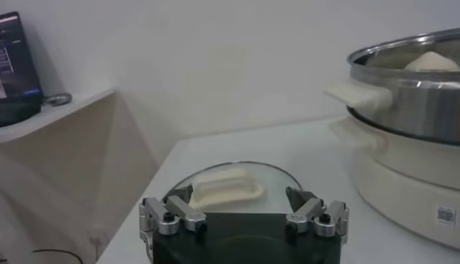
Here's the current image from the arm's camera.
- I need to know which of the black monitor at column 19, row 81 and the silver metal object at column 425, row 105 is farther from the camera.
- The black monitor lies farther out.
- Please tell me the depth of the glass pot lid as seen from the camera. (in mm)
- It's 427 mm away.
